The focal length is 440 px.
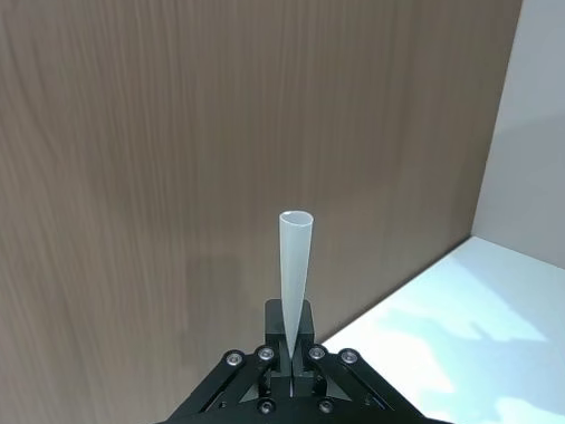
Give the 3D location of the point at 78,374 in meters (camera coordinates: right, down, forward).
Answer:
(-0.146, 0.116, 0.307)

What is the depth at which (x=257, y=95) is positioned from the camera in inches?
13.69

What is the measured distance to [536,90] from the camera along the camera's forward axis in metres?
0.672

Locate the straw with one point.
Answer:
(294, 270)

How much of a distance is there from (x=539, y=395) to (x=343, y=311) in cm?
23.2

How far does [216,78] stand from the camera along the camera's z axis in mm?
316

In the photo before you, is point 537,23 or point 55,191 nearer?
point 55,191

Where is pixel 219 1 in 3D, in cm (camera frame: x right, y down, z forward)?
(-4.3, -14.3, 29.8)

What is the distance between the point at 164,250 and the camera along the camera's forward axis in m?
0.328

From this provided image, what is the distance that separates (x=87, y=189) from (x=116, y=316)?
101 millimetres

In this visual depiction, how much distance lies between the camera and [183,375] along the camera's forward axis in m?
0.388

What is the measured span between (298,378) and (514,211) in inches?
28.61

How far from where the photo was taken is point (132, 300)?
0.321 m

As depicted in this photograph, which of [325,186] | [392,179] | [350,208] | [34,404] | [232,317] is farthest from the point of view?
[392,179]

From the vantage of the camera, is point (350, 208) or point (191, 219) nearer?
point (191, 219)

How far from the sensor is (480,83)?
2.090 ft

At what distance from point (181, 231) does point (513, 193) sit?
0.618 m

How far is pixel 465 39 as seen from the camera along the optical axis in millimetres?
562
